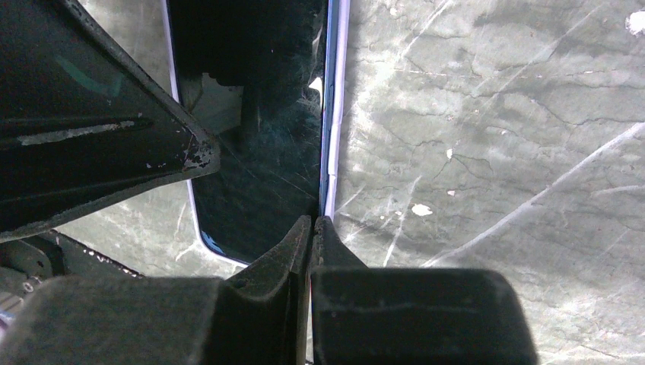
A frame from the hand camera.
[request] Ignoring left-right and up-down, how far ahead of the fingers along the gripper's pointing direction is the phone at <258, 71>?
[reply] 0.041 m ahead.
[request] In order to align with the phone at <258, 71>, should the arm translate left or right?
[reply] Going by the photo, left.
